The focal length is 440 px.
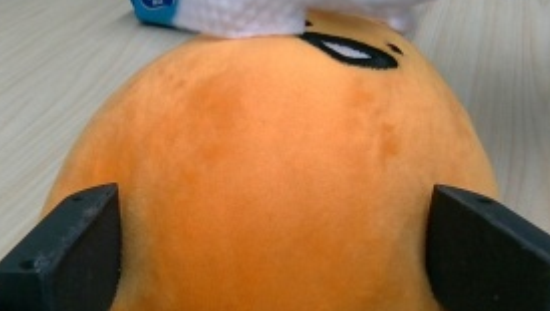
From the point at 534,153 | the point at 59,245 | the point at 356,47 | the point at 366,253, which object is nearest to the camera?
the point at 59,245

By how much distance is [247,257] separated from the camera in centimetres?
7.8

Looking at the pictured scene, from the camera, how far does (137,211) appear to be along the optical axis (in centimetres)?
8.4

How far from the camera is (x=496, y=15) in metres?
0.358

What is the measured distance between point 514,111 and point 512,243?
0.715 feet

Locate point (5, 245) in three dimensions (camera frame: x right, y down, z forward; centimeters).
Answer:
(-12.5, 4.2, 18.9)

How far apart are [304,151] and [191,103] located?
0.082 feet

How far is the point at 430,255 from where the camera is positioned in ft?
0.290

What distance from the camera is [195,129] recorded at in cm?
8.6

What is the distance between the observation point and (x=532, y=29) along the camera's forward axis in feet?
1.106

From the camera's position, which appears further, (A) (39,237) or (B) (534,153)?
(B) (534,153)

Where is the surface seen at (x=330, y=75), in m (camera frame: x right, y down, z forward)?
(0.012, -0.018, 0.101)

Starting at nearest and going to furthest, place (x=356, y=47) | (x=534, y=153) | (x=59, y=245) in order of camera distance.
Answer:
(x=59, y=245)
(x=356, y=47)
(x=534, y=153)

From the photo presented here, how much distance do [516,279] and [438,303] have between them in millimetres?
21

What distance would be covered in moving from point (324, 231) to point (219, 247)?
0.020 m

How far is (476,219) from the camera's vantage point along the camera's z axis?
0.255 feet

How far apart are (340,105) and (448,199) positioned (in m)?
0.027

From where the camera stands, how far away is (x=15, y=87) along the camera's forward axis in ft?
0.980

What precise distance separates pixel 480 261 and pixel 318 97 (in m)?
0.042

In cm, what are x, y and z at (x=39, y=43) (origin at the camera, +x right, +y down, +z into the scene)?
(-19.7, -9.4, 35.2)

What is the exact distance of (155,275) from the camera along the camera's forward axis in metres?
0.080

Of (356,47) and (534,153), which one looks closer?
(356,47)
